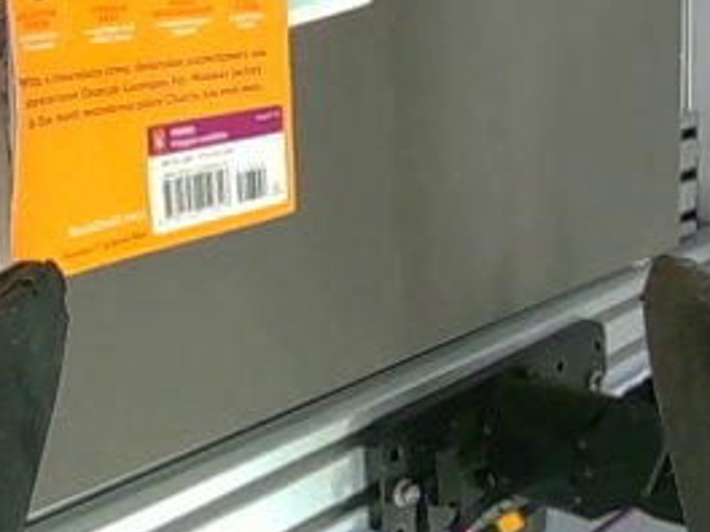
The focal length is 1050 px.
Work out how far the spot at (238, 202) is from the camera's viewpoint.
about 373 mm
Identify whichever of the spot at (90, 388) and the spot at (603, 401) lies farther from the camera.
the spot at (603, 401)
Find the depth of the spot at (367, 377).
about 500 mm
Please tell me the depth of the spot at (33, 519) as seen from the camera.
about 377 mm
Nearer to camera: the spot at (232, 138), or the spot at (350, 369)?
the spot at (232, 138)
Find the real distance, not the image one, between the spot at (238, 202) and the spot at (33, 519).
about 132 mm
